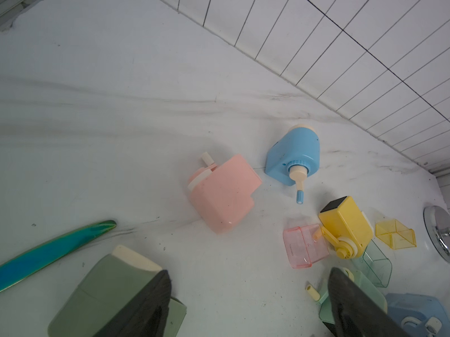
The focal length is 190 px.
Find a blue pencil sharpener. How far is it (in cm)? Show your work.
Location: (293, 160)
Edges: (281, 181), (319, 141)
Size in pixels = sqrt((319 - 281)^2 + (181 - 141)^2) = 55 px
True size ≈ 8.5 cm
Distance from the camera = focal length * true size / size in pixels = 190 * 8.5 / 55 = 29.4 cm
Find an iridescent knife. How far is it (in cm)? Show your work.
Location: (42, 255)
Edges: (29, 250), (40, 269)
Size in pixels = sqrt((40 - 29)^2 + (269 - 250)^2) = 22 px
True size ≈ 1.8 cm
Distance from the camera = focal length * true size / size in pixels = 190 * 1.8 / 22 = 15.5 cm
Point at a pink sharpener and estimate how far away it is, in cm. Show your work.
Location: (222, 186)
Edges: (205, 167), (245, 215)
Size in pixels = sqrt((245 - 205)^2 + (215 - 167)^2) = 62 px
True size ≈ 7.2 cm
Distance from the camera = focal length * true size / size in pixels = 190 * 7.2 / 62 = 22.1 cm
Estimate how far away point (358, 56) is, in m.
0.428
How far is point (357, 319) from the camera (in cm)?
6.8
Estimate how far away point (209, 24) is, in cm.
41.0
